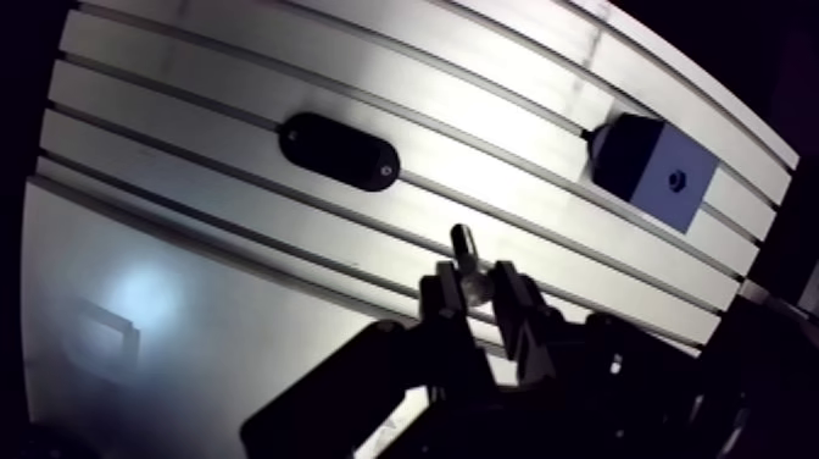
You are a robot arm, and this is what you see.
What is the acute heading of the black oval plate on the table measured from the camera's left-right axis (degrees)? 24
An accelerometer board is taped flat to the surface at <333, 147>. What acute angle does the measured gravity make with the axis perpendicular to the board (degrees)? 30
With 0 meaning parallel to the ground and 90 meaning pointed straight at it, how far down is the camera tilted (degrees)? 72
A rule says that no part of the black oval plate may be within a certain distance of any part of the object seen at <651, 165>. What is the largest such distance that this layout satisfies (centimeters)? 17.2
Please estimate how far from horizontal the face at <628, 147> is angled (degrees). 84
